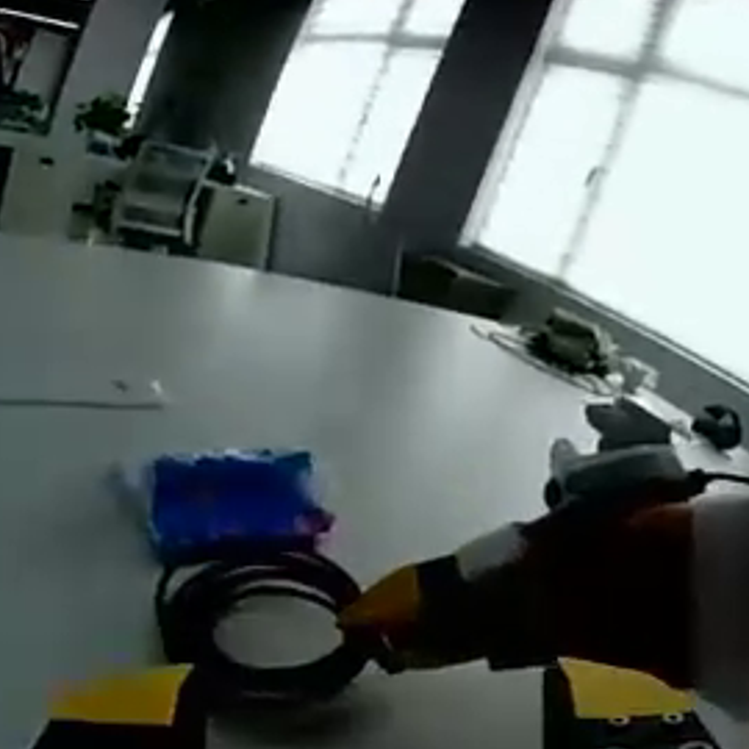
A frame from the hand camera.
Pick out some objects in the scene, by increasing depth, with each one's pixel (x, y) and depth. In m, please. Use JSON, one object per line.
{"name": "black cable coil", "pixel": [192, 600], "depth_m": 0.283}
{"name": "blue plastic packet", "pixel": [198, 506], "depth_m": 0.355}
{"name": "office chair", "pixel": [159, 198], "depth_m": 2.952}

